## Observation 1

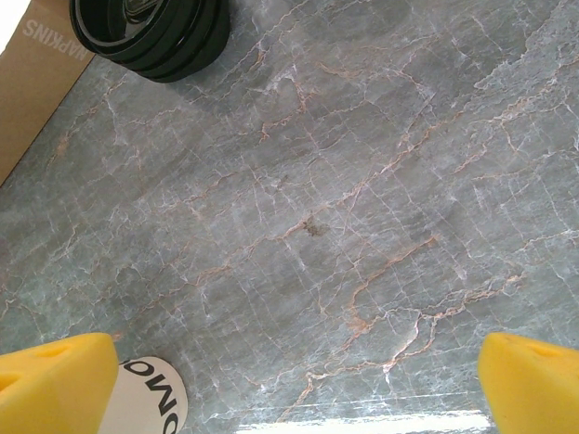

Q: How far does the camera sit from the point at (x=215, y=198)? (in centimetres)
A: Around 25.5 centimetres
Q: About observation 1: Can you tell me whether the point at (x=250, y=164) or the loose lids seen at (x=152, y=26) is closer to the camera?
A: The loose lids seen at (x=152, y=26)
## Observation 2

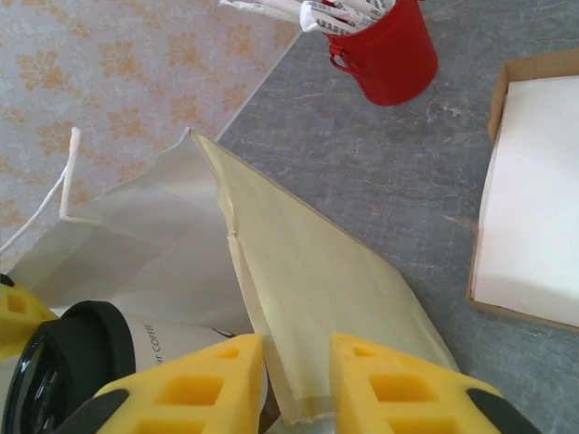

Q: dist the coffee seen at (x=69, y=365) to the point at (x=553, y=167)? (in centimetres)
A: Around 33.7 centimetres
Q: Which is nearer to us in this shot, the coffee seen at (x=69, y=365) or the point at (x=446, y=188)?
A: The coffee seen at (x=69, y=365)
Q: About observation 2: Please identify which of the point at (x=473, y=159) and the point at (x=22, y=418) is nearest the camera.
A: The point at (x=22, y=418)
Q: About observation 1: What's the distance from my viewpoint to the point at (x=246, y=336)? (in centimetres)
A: Around 24.3 centimetres
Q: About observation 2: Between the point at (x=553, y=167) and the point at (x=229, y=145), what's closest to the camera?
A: The point at (x=553, y=167)
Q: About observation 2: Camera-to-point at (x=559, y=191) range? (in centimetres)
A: Around 27.0 centimetres
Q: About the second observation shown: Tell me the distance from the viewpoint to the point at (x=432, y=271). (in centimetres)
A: Around 33.1 centimetres
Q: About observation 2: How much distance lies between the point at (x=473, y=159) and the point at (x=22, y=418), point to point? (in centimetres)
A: Around 37.8 centimetres
